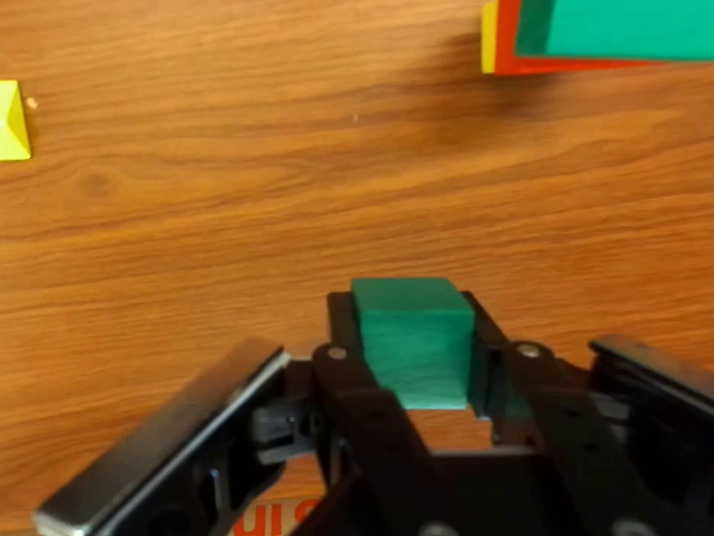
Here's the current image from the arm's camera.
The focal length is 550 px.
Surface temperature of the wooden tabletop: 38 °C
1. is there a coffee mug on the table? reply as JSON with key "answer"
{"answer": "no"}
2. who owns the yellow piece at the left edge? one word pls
Unknown
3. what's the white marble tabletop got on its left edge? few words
Tabletop is brown wood grain, not marble; a yellow piece
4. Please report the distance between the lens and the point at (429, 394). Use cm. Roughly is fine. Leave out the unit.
16
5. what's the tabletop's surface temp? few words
38 °C
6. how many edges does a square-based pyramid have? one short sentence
A square-based pyramid has eight edges.
